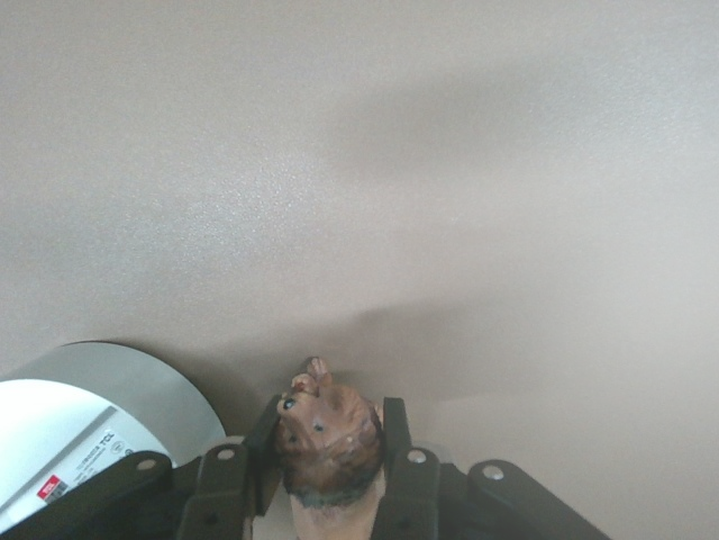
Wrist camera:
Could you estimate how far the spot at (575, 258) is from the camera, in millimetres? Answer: ~169 millimetres
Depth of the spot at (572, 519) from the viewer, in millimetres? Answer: ~93 millimetres
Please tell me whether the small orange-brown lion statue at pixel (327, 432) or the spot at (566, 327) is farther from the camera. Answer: The spot at (566, 327)
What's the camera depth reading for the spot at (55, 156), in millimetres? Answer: ~176 millimetres
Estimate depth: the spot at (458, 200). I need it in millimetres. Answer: ~168 millimetres
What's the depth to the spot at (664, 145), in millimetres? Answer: ~157 millimetres
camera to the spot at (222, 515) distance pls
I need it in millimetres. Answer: ~87 millimetres
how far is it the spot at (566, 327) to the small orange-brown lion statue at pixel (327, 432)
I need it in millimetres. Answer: ~110 millimetres
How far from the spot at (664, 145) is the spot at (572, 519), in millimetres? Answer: ~135 millimetres
